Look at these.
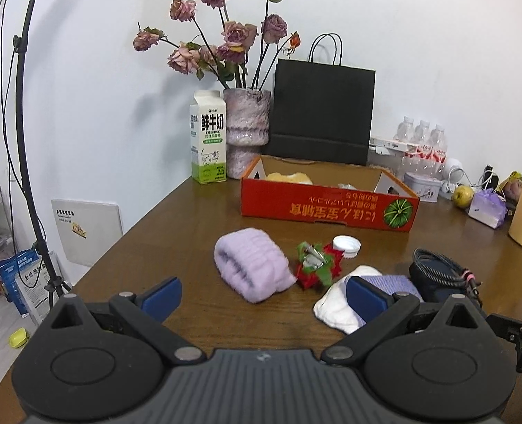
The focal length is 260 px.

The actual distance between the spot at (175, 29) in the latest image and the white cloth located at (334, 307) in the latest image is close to 33.2 inches.
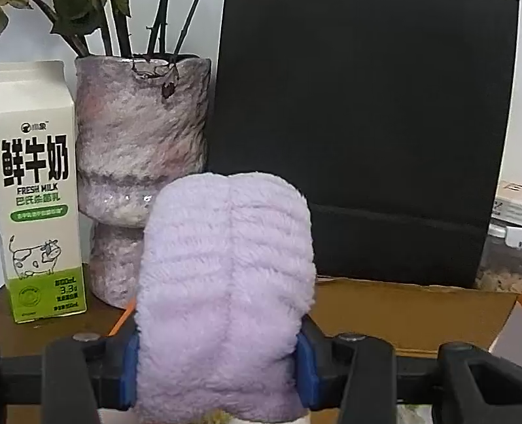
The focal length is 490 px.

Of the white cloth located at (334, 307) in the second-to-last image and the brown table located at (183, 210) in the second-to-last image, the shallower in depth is the white cloth.
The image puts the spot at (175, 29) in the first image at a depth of 24.6 inches.
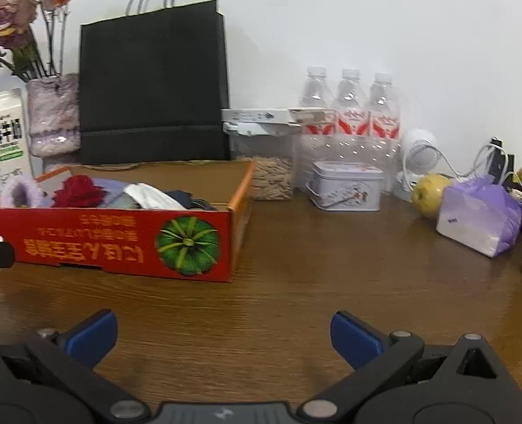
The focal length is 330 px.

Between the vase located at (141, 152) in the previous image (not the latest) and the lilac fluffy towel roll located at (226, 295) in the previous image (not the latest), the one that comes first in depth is the lilac fluffy towel roll.
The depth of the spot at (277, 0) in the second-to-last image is 14.6 inches.
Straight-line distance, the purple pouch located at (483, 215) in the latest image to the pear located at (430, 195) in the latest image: 3.9 inches.
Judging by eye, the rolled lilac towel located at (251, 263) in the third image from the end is 10.0 inches from the camera.
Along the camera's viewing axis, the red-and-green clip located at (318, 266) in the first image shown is 10.8 inches out.
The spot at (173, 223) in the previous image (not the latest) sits 5.5 inches from the camera.
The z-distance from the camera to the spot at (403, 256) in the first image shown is 14.0 inches.
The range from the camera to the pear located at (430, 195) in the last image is 17.3 inches.
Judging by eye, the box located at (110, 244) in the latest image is 11.3 inches from the camera.
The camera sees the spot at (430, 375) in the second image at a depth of 4.0 inches.
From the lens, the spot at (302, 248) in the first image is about 11.8 inches away.
